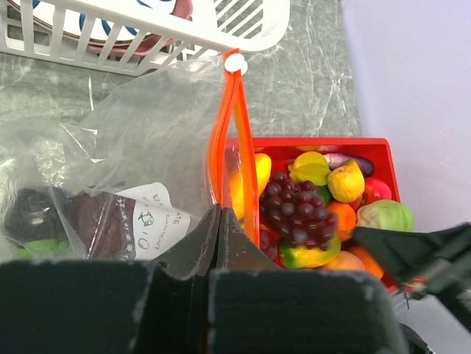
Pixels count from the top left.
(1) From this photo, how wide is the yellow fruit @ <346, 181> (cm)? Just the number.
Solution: 6.2
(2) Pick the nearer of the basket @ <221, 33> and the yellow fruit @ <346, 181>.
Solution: basket
